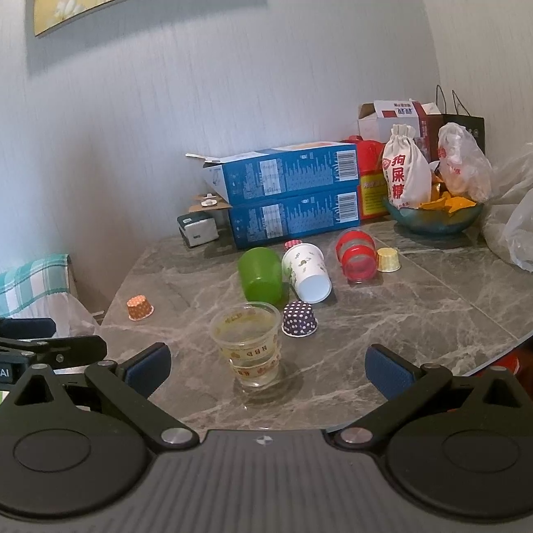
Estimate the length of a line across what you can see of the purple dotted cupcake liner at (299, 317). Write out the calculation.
Physical size ~ 5.0 cm
Endpoints: (299, 300), (299, 337)
Size in the image = 337 - 300 = 37 px
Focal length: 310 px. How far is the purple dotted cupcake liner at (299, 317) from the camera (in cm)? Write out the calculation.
Distance from the camera = focal length * physical size / size in the image = 310 * 5.0 / 37 = 41.9 cm
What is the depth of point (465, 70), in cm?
70.3
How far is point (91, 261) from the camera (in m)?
0.895
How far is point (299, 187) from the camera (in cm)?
67.0
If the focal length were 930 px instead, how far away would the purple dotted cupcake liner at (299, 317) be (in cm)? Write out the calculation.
Distance from the camera = focal length * physical size / size in the image = 930 * 5.0 / 37 = 125.7 cm
